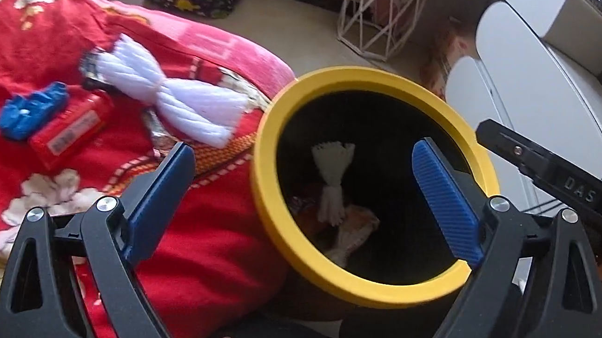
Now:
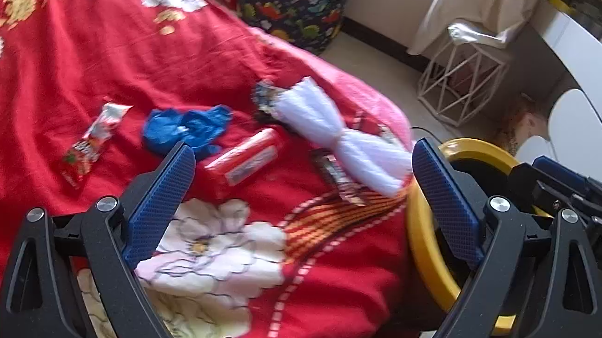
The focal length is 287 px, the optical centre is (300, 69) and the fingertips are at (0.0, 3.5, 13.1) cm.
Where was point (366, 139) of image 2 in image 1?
[190, 86]
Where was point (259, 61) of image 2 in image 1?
[100, 31]
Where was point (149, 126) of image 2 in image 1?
[1, 116]
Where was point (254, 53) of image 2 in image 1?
[97, 25]
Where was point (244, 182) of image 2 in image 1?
[69, 150]
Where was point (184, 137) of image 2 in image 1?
[23, 118]
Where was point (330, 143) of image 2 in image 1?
[150, 97]
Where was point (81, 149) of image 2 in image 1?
out of view
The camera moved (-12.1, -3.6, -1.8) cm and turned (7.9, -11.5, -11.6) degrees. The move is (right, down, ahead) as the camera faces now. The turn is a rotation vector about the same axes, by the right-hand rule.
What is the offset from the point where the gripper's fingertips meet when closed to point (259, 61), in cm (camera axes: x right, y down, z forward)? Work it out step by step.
Same point in image 1: (100, 31)
Lens distortion: too large to triangulate
Estimated depth ≈ 35.0 cm
Right of the camera = (x - centre x) × depth / focal length = (259 - 300) × 35.0 / 287 = -5.0 cm
Down from the camera = (y - centre y) × depth / focal length = (61 - 69) × 35.0 / 287 = -1.0 cm
From the fingertips = (right, down, depth) - fingertips = (-5.0, -1.0, 35.0) - (0.0, 3.5, 13.1) = (-5.0, -4.5, 21.9) cm
Would the fingertips close on that exact spot? no
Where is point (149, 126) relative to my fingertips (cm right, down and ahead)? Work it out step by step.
Same point in image 1: (1, 116)
Lens distortion: too large to triangulate
Estimated depth ≈ 22.0 cm
Right of the camera ≈ -13.0 cm
Down from the camera ≈ 5.0 cm
From the fingertips = (right, down, depth) - fingertips = (-13.0, 5.0, 22.0) - (0.0, 3.5, 13.1) = (-13.0, 1.5, 8.9) cm
Would the fingertips close on that exact spot? no
